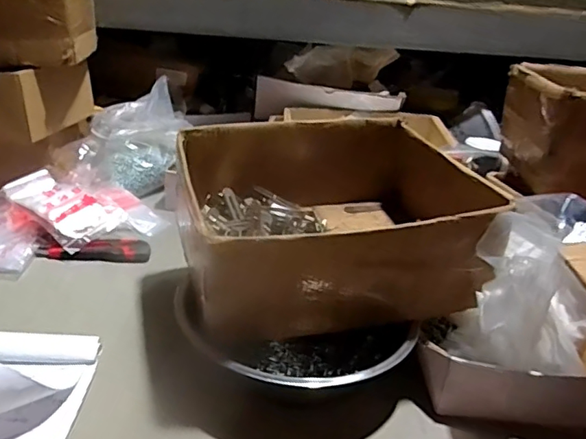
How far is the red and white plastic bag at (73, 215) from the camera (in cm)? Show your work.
Opposite edges: (1, 189), (166, 225)
Physical span ≈ 25.9 cm
Apparent span = √((166 − 1)² + (225 − 189)²) = 169 px
Focal length ≈ 530 px
Depth = focal length × physical span ÷ apparent span = 530 × 25.9 ÷ 169 = 81.2 cm
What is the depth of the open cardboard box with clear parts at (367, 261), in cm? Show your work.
Opposite edges: (178, 232), (511, 204)
Physical span ≈ 37.9 cm
Apparent span = √((511 − 178)² + (232 − 204)²) = 334 px
Depth = focal length × physical span ÷ apparent span = 530 × 37.9 ÷ 334 = 60.1 cm
